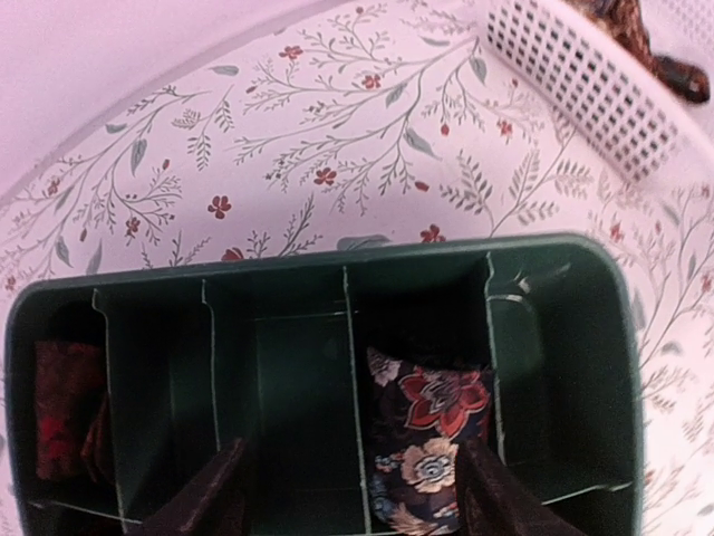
Depth estimate for the spot at (218,38), please. Answer in inches.

About 11.4 in.

Ranking the spot at (662,375) and the spot at (514,85) by distance from the camera, which comes out farther?

The spot at (514,85).

Depth estimate for the spot at (391,99), please. Answer in inches.

About 10.4 in.

